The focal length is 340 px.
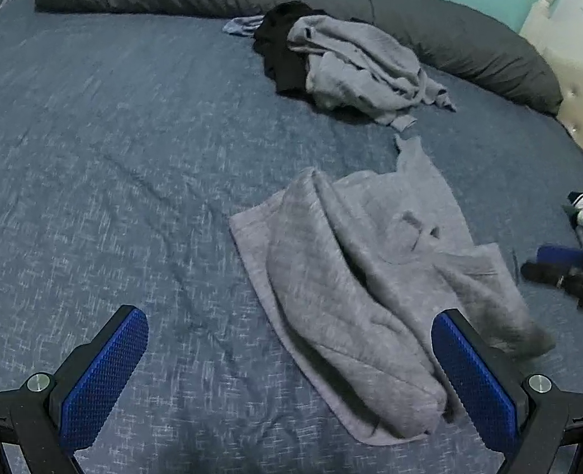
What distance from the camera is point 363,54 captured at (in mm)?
635

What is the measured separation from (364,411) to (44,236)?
382mm

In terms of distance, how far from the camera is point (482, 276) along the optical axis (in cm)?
32.3

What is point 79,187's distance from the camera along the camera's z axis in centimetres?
36.3

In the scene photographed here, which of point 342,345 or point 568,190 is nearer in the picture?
point 342,345

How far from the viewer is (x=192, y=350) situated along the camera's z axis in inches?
12.10

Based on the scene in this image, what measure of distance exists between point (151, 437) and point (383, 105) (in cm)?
61.2

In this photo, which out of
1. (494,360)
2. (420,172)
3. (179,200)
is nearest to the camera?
(494,360)

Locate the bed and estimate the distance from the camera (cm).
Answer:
[36, 172], 35.4 cm

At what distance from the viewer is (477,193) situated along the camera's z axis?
0.58 m

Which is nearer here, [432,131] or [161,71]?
[161,71]

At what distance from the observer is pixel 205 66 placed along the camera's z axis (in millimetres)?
589

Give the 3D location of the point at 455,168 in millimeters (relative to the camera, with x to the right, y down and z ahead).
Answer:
(317, -127, 606)

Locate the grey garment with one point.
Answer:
(360,289)

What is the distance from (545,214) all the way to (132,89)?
2.797 feet

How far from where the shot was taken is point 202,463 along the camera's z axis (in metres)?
0.24

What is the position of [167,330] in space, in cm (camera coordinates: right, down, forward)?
(-11.8, 9.2, 31.1)

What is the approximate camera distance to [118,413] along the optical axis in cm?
24.9

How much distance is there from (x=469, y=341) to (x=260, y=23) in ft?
2.69
